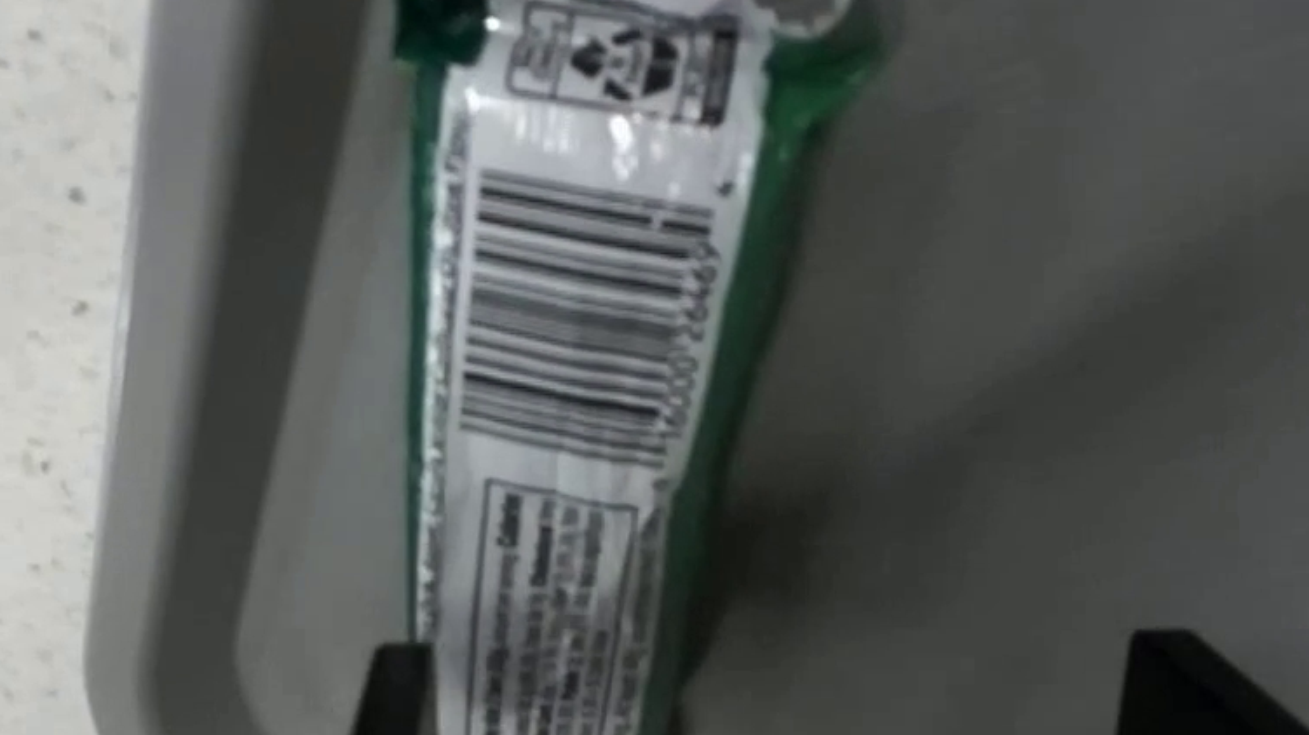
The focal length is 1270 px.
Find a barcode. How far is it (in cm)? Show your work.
Location: (586, 269)
Edge pixels: (465, 301), (697, 339)
Size in the image = √((697 − 465)² + (339 − 301)²) = 235 px
Real size ≈ 2.6 cm
Depth = focal length × real size / size in the image = 1270 × 2.6 / 235 = 14.1 cm
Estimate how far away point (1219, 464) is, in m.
0.164
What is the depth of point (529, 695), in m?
0.174
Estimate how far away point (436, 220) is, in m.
0.137
